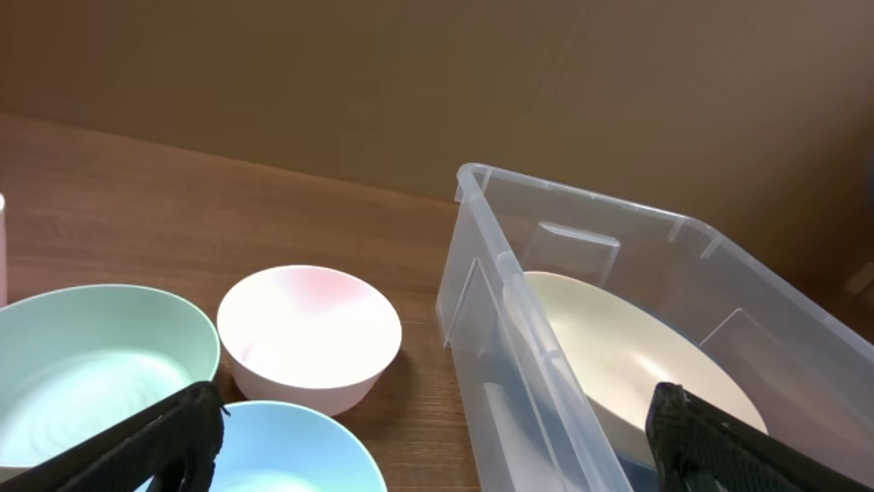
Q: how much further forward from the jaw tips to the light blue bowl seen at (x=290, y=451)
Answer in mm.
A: 95 mm
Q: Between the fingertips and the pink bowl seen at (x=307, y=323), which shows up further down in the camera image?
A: the fingertips
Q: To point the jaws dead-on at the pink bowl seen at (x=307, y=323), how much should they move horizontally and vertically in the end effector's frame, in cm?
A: left: 10 cm, down: 13 cm
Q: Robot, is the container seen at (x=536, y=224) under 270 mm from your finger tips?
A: no
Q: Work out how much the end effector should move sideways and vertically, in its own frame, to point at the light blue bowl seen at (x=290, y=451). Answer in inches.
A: left: 3 in, down: 5 in
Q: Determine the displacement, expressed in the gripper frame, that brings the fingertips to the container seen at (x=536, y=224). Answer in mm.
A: right: 92 mm, down: 93 mm, forward: 315 mm
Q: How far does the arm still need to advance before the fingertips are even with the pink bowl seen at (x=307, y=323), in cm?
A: 21 cm
